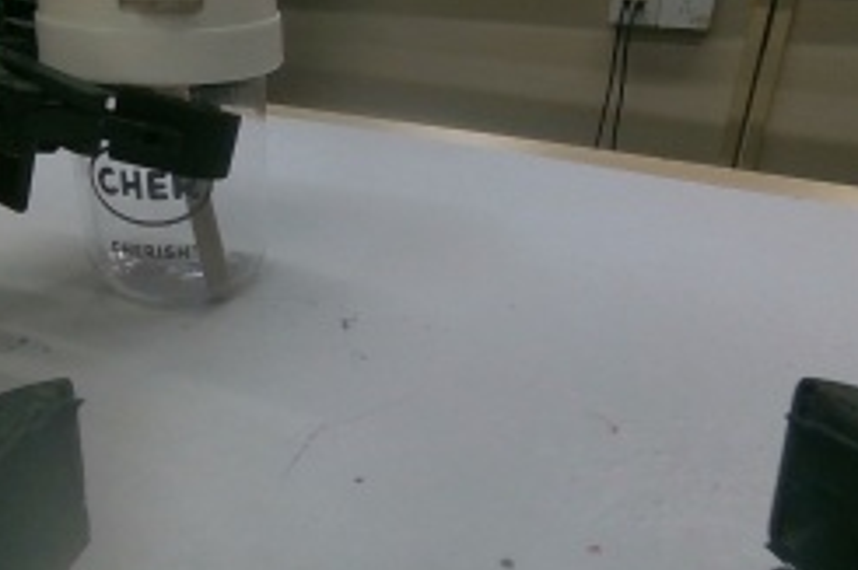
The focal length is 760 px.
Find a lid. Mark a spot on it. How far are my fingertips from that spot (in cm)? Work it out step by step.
Where the fingertips would meet: at (419, 403), depth ≈ 11.2 cm
Lid: at (152, 22), depth ≈ 23.6 cm
Forward = object depth − fingertip depth = 23.6 − 11.2 = 12.4 cm
Right of the fingertips ≈ -7.3 cm
Down from the fingertips ≈ -11.1 cm
Total distance = √(forward² + right² + down²) = √(12.4² + (-7.3)² + (-11.1)²) = 18.2 cm
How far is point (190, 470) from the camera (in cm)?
21.5
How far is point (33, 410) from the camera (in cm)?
8.0
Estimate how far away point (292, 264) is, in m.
0.331
